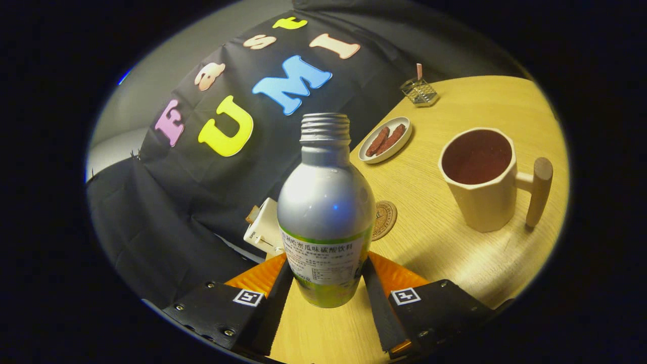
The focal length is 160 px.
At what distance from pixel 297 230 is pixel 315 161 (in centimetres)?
4.3

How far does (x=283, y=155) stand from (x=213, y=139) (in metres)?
0.41

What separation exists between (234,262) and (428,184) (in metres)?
1.02

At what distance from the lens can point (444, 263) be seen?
0.469 ft

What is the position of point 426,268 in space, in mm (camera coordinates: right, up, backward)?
(131, -127, -157)

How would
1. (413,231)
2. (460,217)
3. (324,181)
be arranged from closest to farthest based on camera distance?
(324,181), (460,217), (413,231)

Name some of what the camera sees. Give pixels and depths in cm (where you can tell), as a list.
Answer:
- round cork coaster [384,219]: 29.1 cm
- wire holder [419,91]
- cream cup [482,176]
- wooden table [455,263]
- silver bottle [326,212]: 7.9 cm
- small white plate [386,139]

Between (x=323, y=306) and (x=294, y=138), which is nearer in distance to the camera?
(x=323, y=306)

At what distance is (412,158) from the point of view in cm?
36.4

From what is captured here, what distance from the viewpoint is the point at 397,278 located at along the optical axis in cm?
8.6

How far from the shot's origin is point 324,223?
7.9 cm

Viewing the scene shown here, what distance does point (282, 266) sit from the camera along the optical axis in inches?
4.46

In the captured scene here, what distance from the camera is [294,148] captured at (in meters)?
0.75

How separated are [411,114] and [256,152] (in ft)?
2.42

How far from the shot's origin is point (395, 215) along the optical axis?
0.921ft

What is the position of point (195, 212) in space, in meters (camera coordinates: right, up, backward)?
(-0.810, -0.197, -0.733)

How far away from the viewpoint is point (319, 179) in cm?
8.3

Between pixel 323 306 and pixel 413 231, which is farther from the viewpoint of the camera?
pixel 413 231
